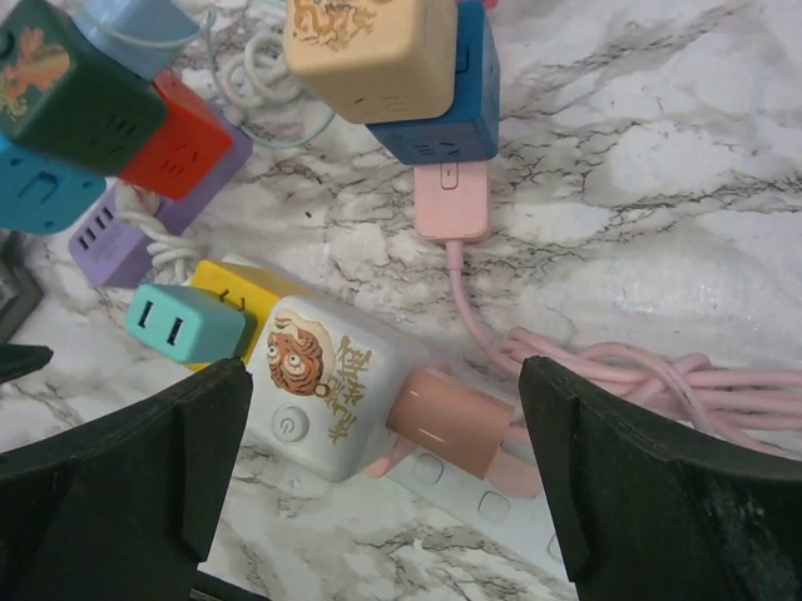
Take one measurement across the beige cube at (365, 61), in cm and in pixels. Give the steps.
Physical size ≈ 7.2 cm
Edge pixels: (286, 61), (454, 61)
Apparent size = 454 − 286 = 168 px
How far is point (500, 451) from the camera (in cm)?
25.6
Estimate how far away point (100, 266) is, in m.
0.363
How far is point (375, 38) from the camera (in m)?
0.180
